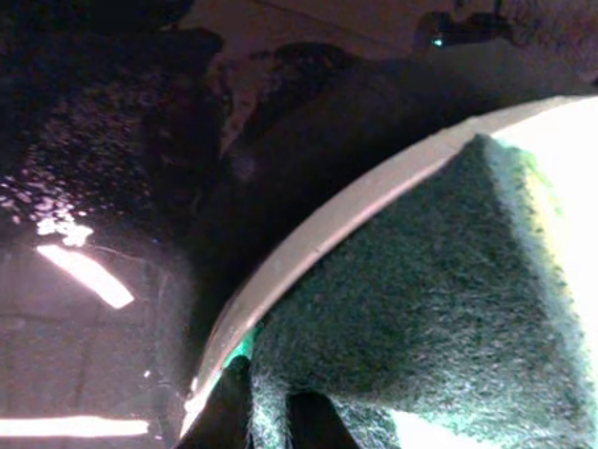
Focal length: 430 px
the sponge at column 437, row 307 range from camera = 8cm
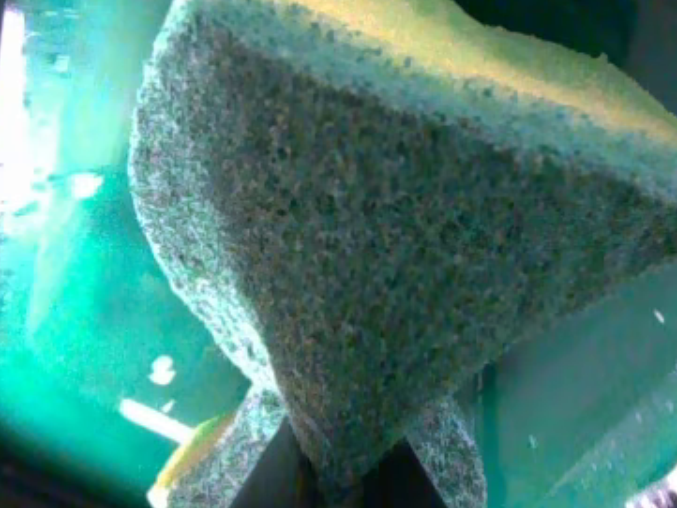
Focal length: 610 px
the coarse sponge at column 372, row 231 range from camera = 7cm
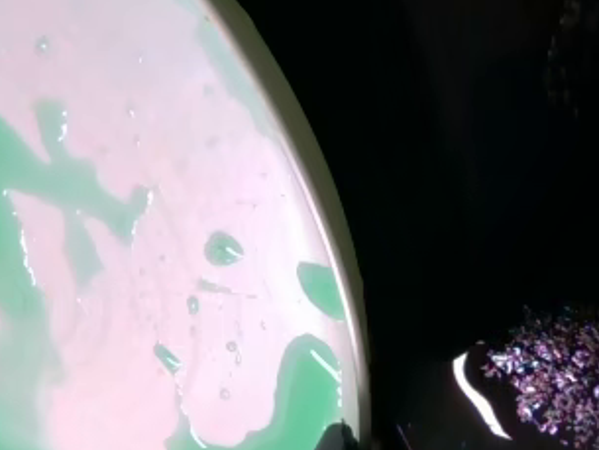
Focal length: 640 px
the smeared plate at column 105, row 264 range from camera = 12cm
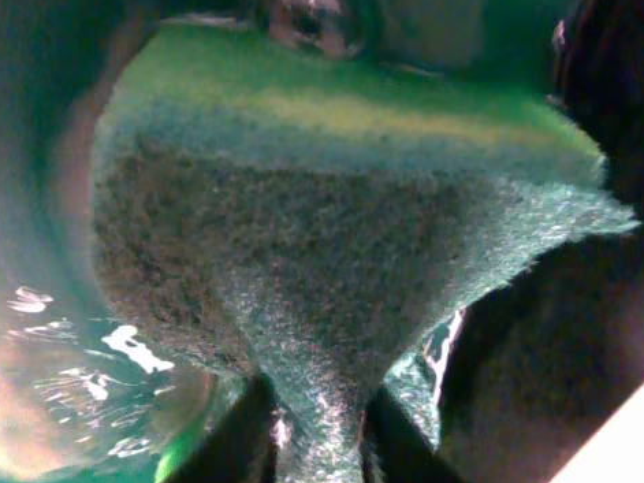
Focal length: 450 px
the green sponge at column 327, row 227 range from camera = 7cm
